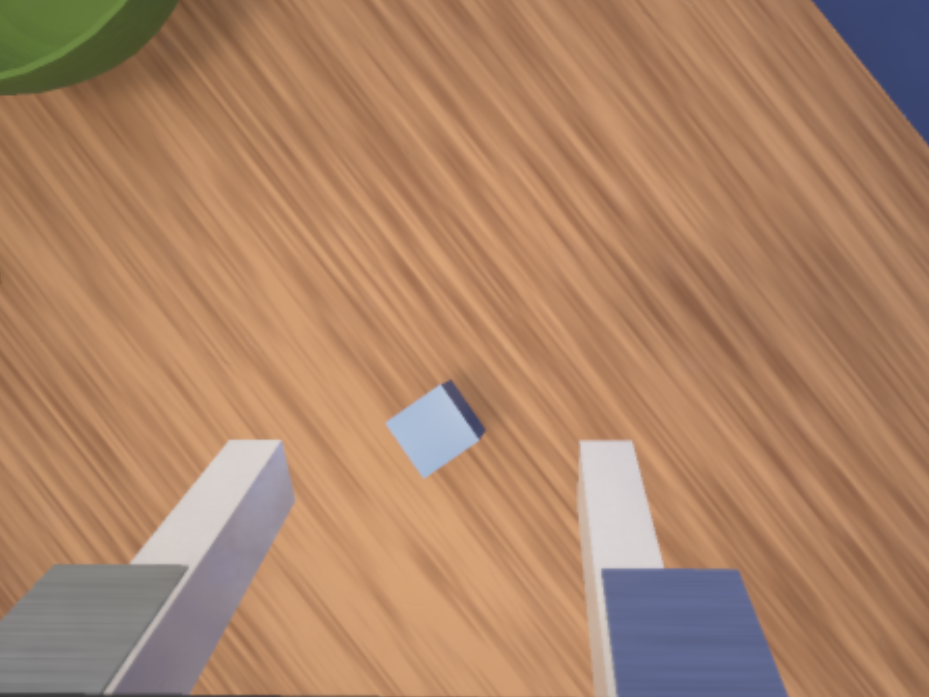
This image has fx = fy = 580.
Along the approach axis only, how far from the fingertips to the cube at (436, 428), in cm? 12.7 centimetres in the pointing direction.
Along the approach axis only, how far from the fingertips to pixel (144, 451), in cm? 15.0 centimetres in the pointing direction.
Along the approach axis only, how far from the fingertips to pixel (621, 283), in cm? 18.5 centimetres in the pointing direction.
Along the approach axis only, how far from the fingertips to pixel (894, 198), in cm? 20.2 centimetres in the pointing direction.
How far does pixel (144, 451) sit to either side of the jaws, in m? Roughly 0.185 metres to the left for pixel (144, 451).
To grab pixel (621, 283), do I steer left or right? I'd say right.
